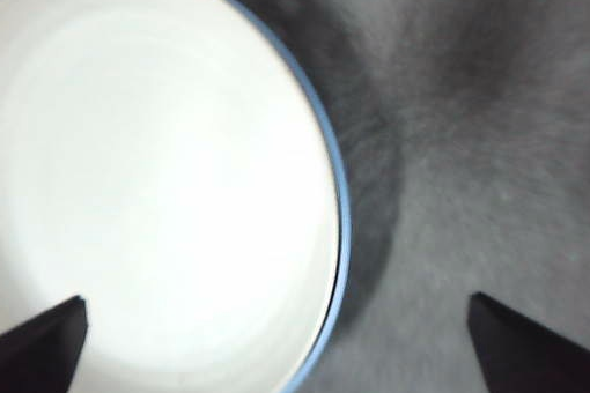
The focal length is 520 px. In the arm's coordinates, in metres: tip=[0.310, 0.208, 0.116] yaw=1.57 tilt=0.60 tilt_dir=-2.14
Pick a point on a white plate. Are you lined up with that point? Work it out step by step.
White plate: pixel (127, 157)
Where the gripper would land, going straight down: (391, 253)
Gap right in the image: about -0.115 m
Gap up in the image: about 0.034 m
Image right, in the arm's axes = (cos(yaw), sin(yaw)) = (cos(1.57), sin(1.57)) = (0.001, 1.000)
Image up, in the arm's axes = (-sin(yaw), cos(yaw)) = (-1.000, 0.001)
Move = gap right * image right + gap up * image up = -0.115 * (0.001, 1.000) + 0.034 * (-1.000, 0.001) = (-0.034, -0.115) m
Target = tip + move = (0.310, 0.208) + (-0.034, -0.115) = (0.276, 0.093) m
Distance to move = sqrt((-0.034)^2 + (-0.115)^2) = 0.120 m
Lined up (within 0.02 m)? 0.120 >= 0.02, so no
